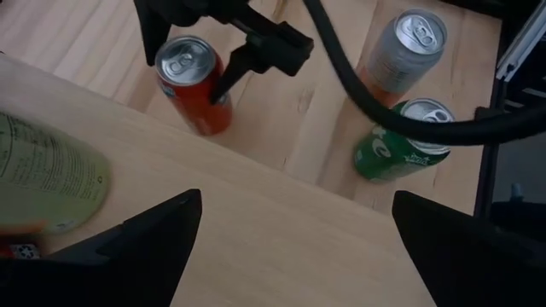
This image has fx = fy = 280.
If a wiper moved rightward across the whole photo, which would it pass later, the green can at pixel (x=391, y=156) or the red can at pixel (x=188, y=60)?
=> The green can.
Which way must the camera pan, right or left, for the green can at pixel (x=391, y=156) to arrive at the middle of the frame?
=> Right.
